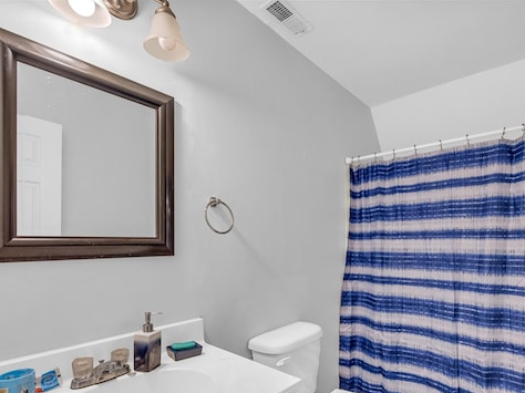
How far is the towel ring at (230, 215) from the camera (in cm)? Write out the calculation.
Endpoints: (218, 197), (218, 234)
Actual size ≈ 16.3 cm
Apparent size = 234 - 197 = 37 px
Focal length ≈ 310 px
Depth = focal length * actual size / apparent size = 310 * 16.3 / 37 = 136.6 cm
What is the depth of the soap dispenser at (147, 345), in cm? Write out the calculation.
Endpoints: (147, 311), (146, 372)
Actual size ≈ 19.6 cm
Apparent size = sqrt((147 - 146)^2 + (372 - 311)^2) = 61 px
Depth = focal length * actual size / apparent size = 310 * 19.6 / 61 = 99.6 cm
